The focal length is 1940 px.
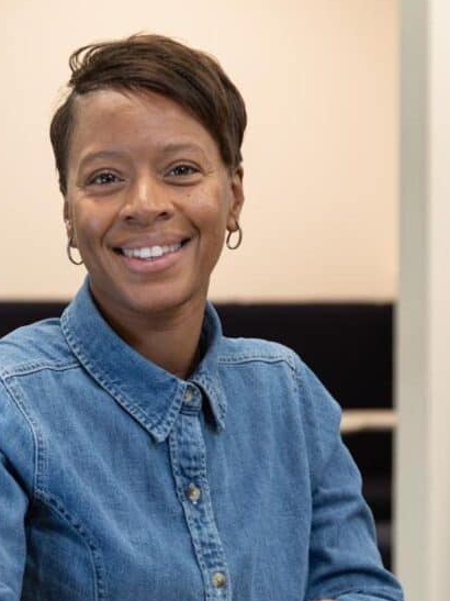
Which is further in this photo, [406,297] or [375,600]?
[406,297]

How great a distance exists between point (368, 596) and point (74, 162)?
1.69 feet

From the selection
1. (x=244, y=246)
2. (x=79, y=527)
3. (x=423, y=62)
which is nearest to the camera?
(x=79, y=527)

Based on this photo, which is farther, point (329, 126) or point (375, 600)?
point (329, 126)

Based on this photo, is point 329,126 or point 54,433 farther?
point 329,126

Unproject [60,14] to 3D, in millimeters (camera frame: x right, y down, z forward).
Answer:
(-575, -1001, 6780)

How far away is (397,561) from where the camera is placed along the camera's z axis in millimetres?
5189

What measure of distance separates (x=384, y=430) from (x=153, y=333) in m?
5.14

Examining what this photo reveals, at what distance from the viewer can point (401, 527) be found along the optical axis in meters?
5.17

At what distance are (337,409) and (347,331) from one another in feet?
16.9

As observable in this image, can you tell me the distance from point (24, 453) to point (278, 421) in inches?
12.0

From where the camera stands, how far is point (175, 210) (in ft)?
6.07

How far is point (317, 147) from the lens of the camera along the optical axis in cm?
738

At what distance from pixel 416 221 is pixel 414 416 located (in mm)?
514

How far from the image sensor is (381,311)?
725 cm

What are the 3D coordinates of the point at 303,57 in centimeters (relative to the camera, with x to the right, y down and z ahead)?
(30, -92, 735)

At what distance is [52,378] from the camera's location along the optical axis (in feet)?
5.91

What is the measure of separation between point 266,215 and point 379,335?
61cm

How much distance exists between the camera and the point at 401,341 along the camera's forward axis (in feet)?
16.9

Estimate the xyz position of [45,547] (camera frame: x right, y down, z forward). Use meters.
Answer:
(-0.16, 0.23, 1.77)

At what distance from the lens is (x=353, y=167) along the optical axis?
24.5 feet

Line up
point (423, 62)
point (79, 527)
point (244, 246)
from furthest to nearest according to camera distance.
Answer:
point (244, 246) → point (423, 62) → point (79, 527)

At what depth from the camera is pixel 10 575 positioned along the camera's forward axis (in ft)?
5.61
